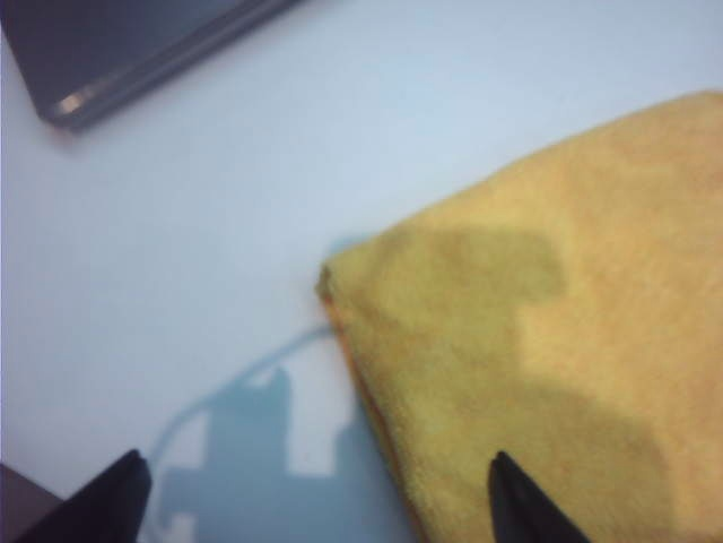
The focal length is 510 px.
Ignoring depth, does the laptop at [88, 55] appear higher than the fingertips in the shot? yes
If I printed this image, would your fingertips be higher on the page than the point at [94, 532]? yes
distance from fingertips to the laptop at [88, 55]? approx 0.204 m
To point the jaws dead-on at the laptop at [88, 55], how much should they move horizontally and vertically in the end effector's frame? left by 0.111 m, up by 0.045 m
